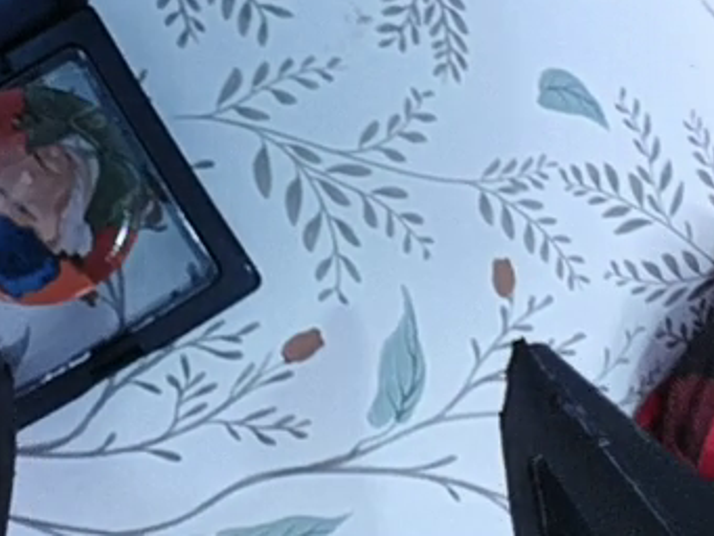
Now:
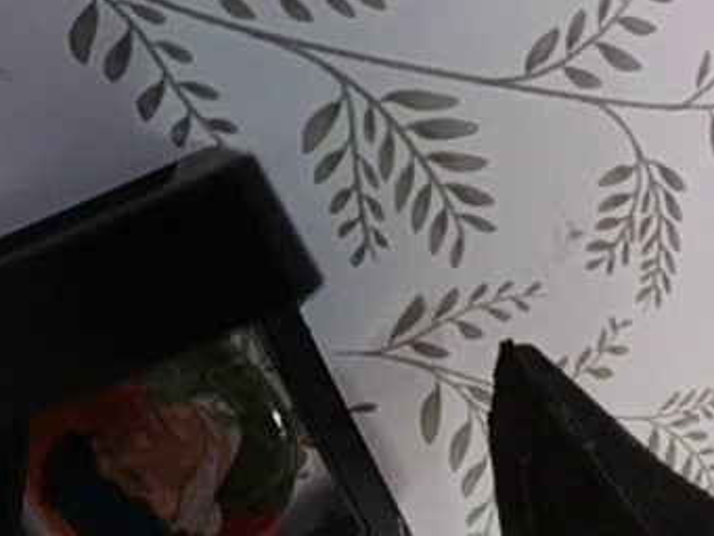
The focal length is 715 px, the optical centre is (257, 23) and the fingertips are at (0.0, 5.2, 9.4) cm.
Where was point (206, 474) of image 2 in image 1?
[76, 200]
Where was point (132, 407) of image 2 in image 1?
[17, 152]
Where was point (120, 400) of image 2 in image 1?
[7, 149]
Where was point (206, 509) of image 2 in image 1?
[79, 230]
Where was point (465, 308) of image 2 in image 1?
[277, 78]
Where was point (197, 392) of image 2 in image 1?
[64, 135]
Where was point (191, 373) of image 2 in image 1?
[58, 120]
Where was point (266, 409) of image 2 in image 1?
[115, 143]
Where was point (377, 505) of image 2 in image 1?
[222, 242]
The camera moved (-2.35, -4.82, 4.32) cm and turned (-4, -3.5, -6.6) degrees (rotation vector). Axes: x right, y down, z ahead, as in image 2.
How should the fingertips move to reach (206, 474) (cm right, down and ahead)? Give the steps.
In image 1: (76, 200)
Lens distortion: too large to triangulate
Depth ≈ 9.5 cm
Right of the camera ≈ -0.8 cm
Down from the camera ≈ 7.0 cm
From the fingertips = (right, down, depth) − fingertips = (-0.8, 7.0, 9.5) − (0.0, 5.2, 9.4) = (-0.8, 1.8, 0.1) cm
Would the fingertips close on that exact spot? maybe
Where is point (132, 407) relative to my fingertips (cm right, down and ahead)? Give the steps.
In image 1: (17, 152)
Lens distortion: too large to triangulate
Depth ≈ 9.7 cm
Right of the camera ≈ -1.9 cm
Down from the camera ≈ 5.8 cm
From the fingertips = (right, down, depth) − fingertips = (-1.9, 5.8, 9.7) − (0.0, 5.2, 9.4) = (-1.9, 0.6, 0.3) cm
Would the fingertips close on that exact spot? yes
